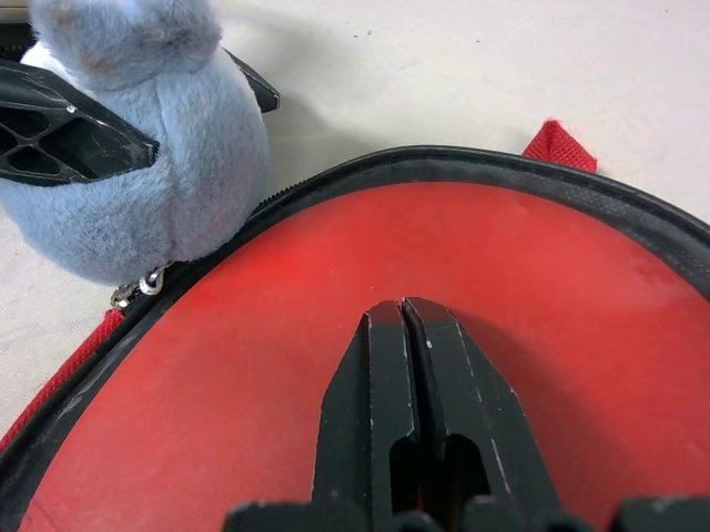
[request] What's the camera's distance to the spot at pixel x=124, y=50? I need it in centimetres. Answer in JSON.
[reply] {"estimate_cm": 9.0}
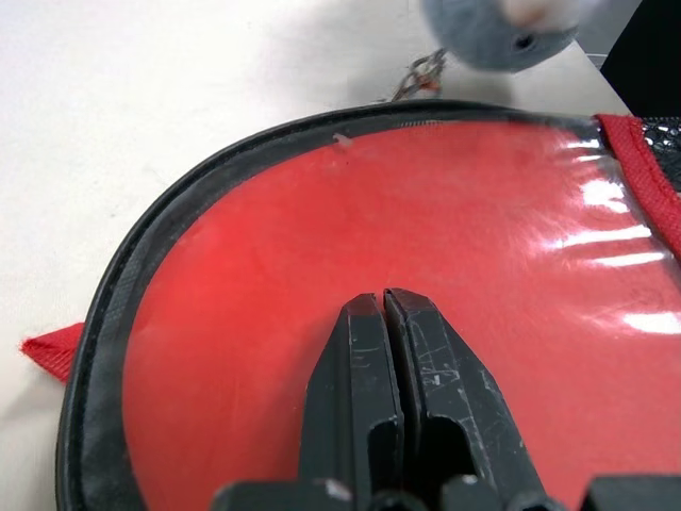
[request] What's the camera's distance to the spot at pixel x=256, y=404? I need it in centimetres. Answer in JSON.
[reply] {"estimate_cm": 9.6}
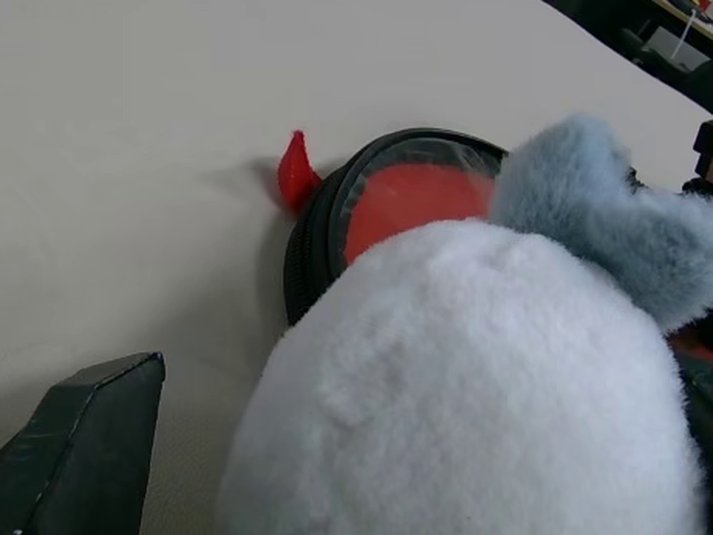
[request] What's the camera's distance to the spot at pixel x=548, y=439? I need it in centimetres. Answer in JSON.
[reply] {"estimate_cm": 6.4}
